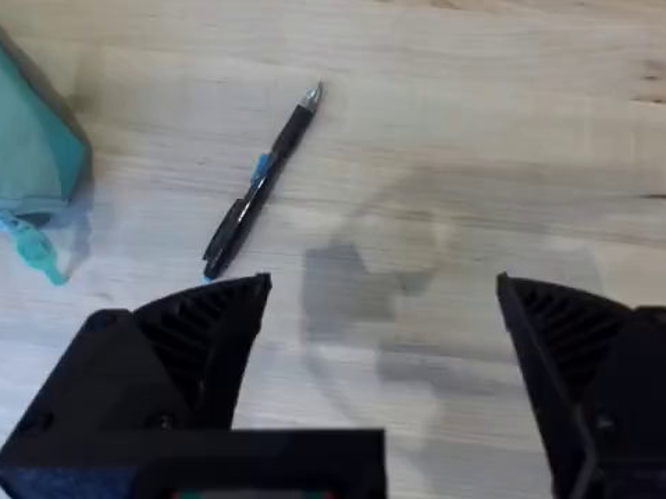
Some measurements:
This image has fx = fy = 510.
- Give me the range from the camera to the spot at (455, 207). Use a full sentence.
- The estimated depth of the spot at (455, 207) from the camera is 326 millimeters.
- Compute the depth of the spot at (109, 77) in camera coordinates. Use a full sentence.
- Relative to the camera, the spot at (109, 77) sits at a depth of 348 millimeters.
- Find the distance between the spot at (63, 57) and the camera. Use a full sentence.
- Relative to the camera, the spot at (63, 57) sits at a depth of 351 millimeters.
